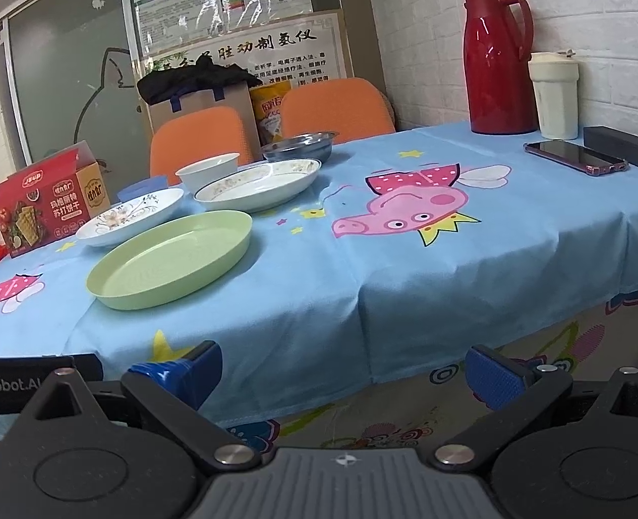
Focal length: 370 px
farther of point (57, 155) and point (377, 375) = point (57, 155)
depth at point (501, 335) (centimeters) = 26.3
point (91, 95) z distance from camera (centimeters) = 142.7
